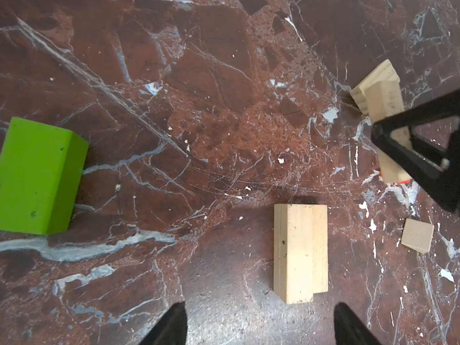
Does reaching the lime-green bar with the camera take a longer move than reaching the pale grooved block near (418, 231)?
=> no
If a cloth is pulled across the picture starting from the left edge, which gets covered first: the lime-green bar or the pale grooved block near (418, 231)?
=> the lime-green bar
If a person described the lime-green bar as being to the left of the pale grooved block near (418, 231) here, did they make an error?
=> no
